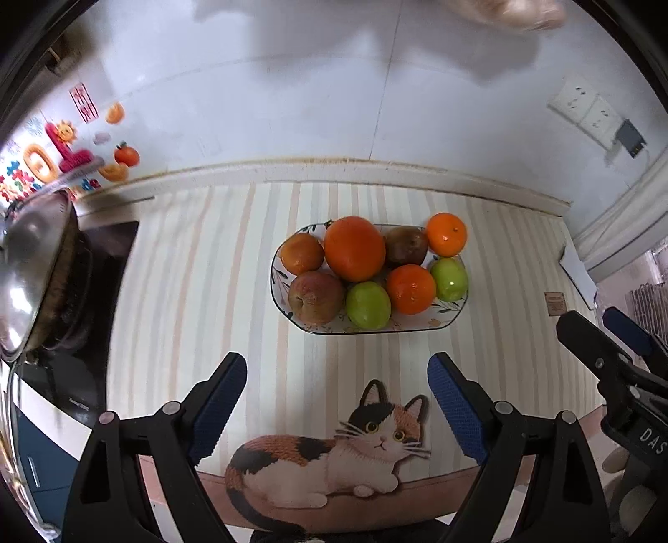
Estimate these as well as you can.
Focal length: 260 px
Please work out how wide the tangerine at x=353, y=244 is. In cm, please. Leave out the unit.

7.5

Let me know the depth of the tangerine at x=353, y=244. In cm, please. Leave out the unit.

29.4

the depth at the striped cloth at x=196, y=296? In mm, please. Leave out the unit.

337

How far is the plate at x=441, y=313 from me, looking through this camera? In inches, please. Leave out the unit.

13.1

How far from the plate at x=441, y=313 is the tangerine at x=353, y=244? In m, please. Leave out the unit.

0.158

